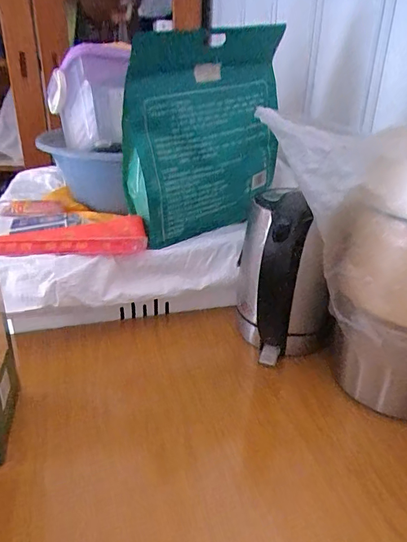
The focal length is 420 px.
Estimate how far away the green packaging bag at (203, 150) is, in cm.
65.1
